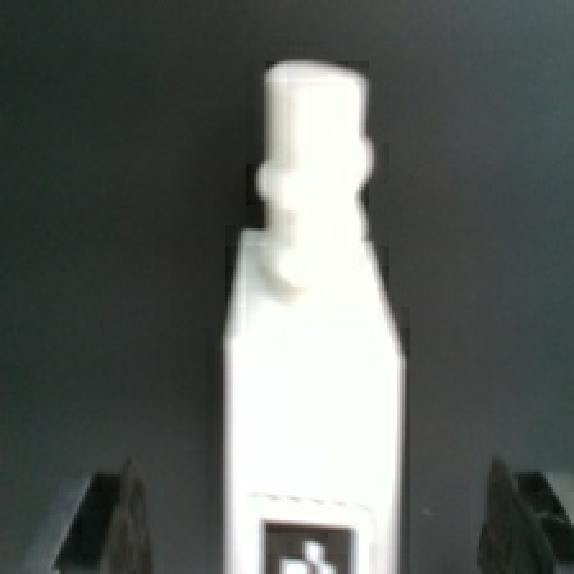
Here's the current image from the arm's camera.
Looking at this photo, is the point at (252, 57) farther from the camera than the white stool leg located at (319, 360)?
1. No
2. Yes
2

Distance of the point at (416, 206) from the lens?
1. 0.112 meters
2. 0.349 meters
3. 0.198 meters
1

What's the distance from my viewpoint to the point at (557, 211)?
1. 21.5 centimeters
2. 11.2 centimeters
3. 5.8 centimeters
2

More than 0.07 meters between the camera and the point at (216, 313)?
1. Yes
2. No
1

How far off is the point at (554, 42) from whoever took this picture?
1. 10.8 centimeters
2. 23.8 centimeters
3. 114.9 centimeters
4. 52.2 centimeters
1

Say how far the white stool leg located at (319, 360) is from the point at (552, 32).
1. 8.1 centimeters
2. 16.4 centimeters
1

